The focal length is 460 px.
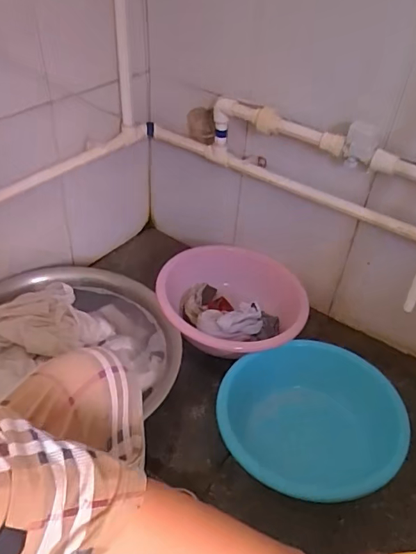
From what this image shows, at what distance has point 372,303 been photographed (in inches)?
41.35

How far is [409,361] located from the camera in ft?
3.472

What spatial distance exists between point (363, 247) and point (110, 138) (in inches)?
23.96

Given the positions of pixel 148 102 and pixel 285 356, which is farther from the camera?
pixel 148 102

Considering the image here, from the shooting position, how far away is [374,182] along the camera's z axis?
865 millimetres

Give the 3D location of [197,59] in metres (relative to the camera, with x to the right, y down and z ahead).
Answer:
(-0.020, -0.445, 0.979)

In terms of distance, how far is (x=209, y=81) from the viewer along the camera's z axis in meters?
1.084

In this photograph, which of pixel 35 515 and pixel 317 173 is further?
pixel 317 173

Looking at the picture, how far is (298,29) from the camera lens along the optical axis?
0.899 meters

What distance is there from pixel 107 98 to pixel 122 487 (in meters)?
0.892

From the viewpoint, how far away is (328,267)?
1.087 m

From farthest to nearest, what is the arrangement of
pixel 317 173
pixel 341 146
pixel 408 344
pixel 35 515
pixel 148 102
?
pixel 148 102
pixel 408 344
pixel 317 173
pixel 341 146
pixel 35 515

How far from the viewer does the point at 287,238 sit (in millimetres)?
1122

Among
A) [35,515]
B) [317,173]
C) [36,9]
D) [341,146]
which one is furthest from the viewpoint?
[317,173]

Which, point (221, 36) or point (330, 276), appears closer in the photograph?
point (221, 36)

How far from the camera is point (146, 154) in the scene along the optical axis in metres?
1.121

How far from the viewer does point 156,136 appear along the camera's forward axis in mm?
1105

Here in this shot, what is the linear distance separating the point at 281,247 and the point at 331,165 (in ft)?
0.975

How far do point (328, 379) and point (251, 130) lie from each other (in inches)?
20.66

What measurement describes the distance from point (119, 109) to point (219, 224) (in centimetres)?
36.5

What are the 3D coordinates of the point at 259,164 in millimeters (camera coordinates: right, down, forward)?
(114, -247, 1027)

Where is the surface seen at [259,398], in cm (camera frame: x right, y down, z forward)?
(9.8, 23.1, 86.3)

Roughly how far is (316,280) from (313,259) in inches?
2.38
